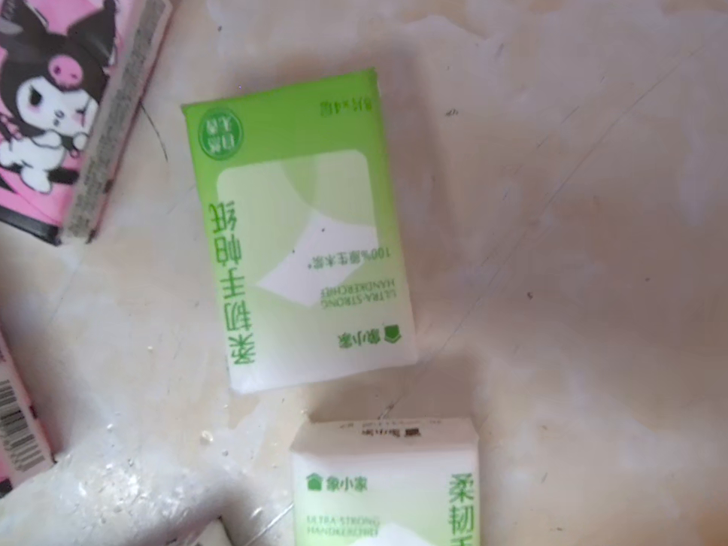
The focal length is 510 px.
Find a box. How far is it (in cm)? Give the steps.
Pixel: (289, 157)
Edges: (209, 249), (395, 216)
Size in the image = sqrt((395 - 209)**2 + (249 - 216)**2) = 189 px
Actual size ~ 5.0 cm
Depth = focal length * actual size / size in the image = 510 * 5.0 / 189 = 13.5 cm
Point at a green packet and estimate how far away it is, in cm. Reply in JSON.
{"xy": [385, 480], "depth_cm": 14.0}
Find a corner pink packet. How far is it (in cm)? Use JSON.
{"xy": [29, 35], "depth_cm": 13.0}
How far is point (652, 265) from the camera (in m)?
0.16
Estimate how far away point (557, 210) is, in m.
0.16
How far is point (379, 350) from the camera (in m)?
0.14
